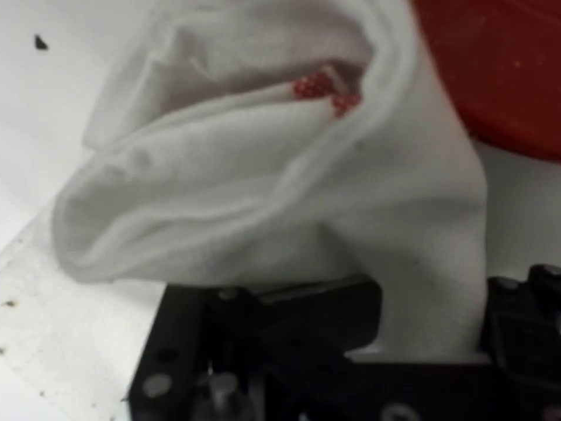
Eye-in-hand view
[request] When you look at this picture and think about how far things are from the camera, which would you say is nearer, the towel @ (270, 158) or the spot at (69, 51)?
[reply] towel @ (270, 158)
